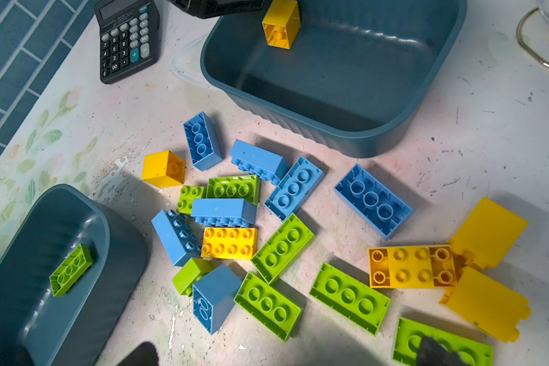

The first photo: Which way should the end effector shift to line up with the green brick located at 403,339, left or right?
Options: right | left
right
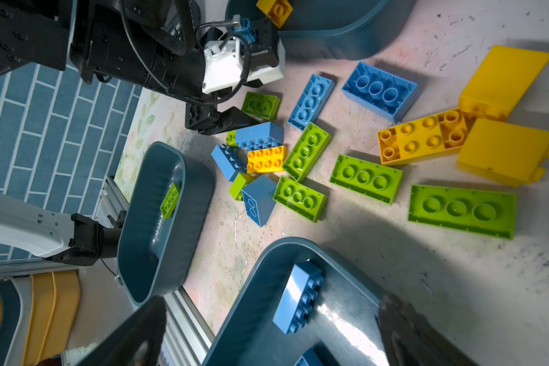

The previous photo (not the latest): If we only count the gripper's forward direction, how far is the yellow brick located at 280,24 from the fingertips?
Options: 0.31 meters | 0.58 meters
0.31 meters
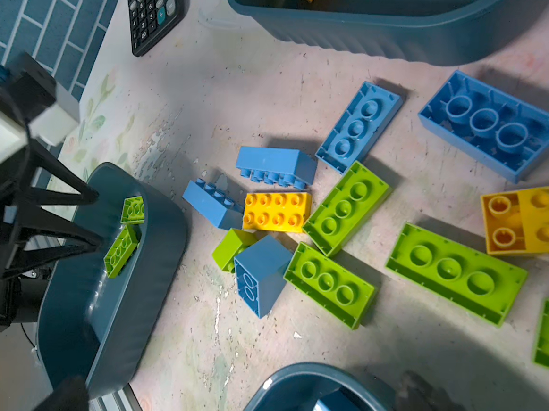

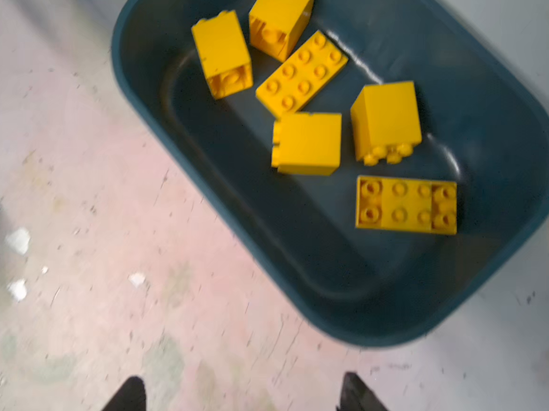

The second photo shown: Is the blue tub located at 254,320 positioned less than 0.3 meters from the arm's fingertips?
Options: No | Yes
Yes
